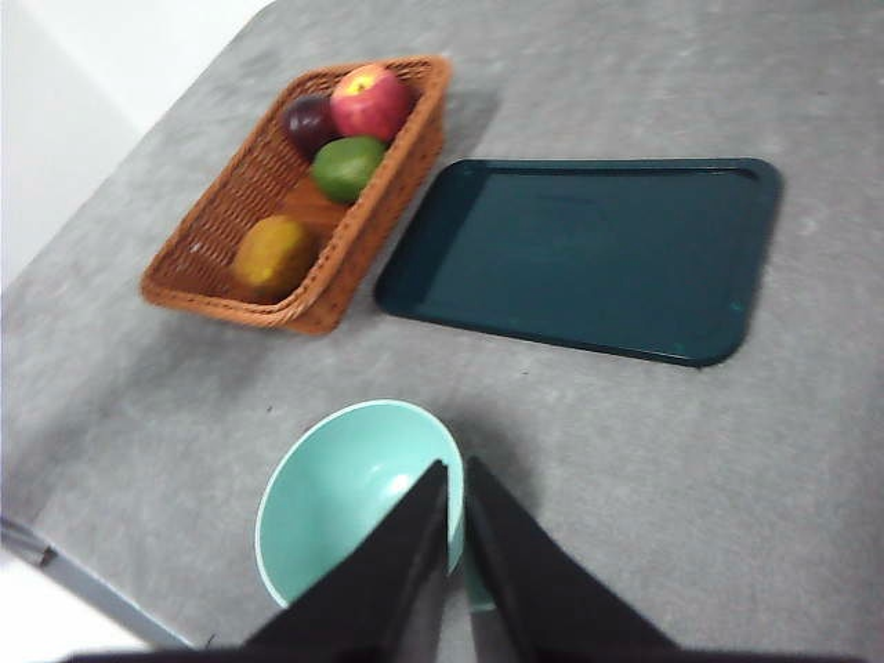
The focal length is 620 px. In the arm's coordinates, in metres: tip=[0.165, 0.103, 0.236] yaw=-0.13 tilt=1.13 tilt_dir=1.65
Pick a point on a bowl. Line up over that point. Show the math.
Bowl: at (352, 497)
Going straight down, the gripper lands: below the image
Offset right in the image ~ -0.152 m
Offset up in the image ~ 0.111 m
Image right, in the arm's axes = (cos(yaw), sin(yaw)) = (cos(-0.13), sin(-0.13)) = (0.992, -0.130)
Image up, in the arm's axes = (-sin(yaw), cos(yaw)) = (0.130, 0.992)
Move = offset right * image right + offset up * image up = -0.152 * (0.992, -0.130) + 0.111 * (0.130, 0.992) = (-0.136, 0.130) m
Target = tip + move = (0.165, 0.103) + (-0.136, 0.130) = (0.029, 0.233) m
Length of the move = sqrt((-0.136)**2 + 0.130**2) = 0.188 m
Lined up to begin with (within 0.02 m)? 0.188 >= 0.02, so no
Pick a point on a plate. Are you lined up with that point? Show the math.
Plate: at (589, 257)
Going straight down, the gripper lands: below the image
Offset right in the image ~ 0.012 m
Offset up in the image ~ 0.260 m
Image right, in the arm's axes = (cos(yaw), sin(yaw)) = (cos(-0.13), sin(-0.13)) = (0.992, -0.130)
Image up, in the arm's axes = (-sin(yaw), cos(yaw)) = (0.130, 0.992)
Move = offset right * image right + offset up * image up = 0.012 * (0.992, -0.130) + 0.260 * (0.130, 0.992) = (0.046, 0.256) m
Target = tip + move = (0.165, 0.103) + (0.046, 0.256) = (0.211, 0.359) m
Length of the move = sqrt(0.046**2 + 0.256**2) = 0.260 m
Lined up (within 0.02 m)? 0.260 >= 0.02, so no
